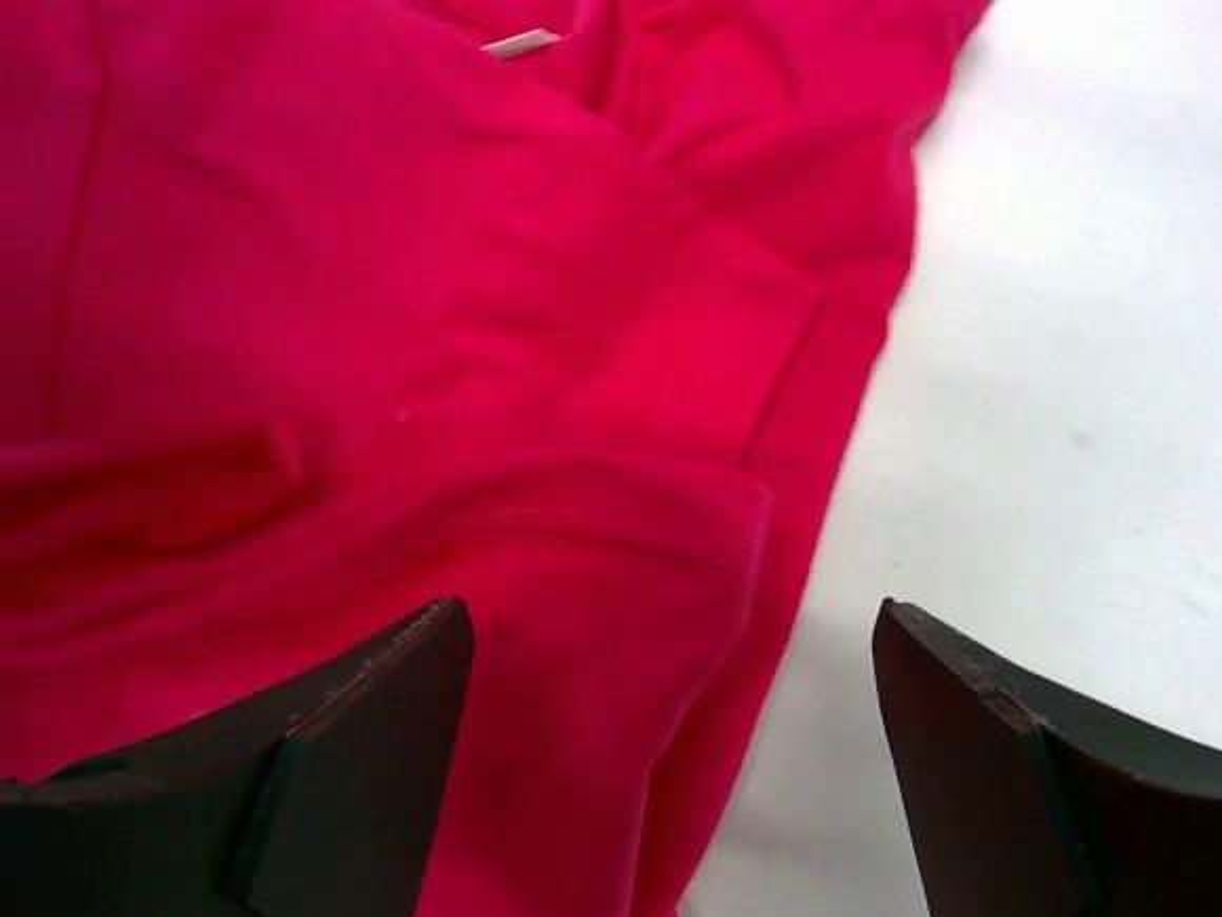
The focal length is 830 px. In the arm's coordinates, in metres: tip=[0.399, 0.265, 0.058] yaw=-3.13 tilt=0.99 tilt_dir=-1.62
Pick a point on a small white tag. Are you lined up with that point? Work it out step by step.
Small white tag: pixel (517, 41)
Spot straight below the gripper: (654, 617)
Error right in the image ≈ -0.035 m
Error up in the image ≈ 0.146 m
Image right, in the arm's axes = (cos(yaw), sin(yaw)) = (cos(-3.13), sin(-3.13)) = (-1.000, -0.012)
Image up, in the arm's axes = (-sin(yaw), cos(yaw)) = (0.012, -1.000)
Move = error right · image right + error up · image up = -0.035 · (-1.000, -0.012) + 0.146 · (0.012, -1.000) = (0.037, -0.146) m
Target = tip + move = (0.399, 0.265) + (0.037, -0.146) = (0.436, 0.119) m
Distance to move = √(0.037² + (-0.146)²) = 0.151 m
Lined up (within 0.02 m)? 0.151 ≥ 0.02, so no
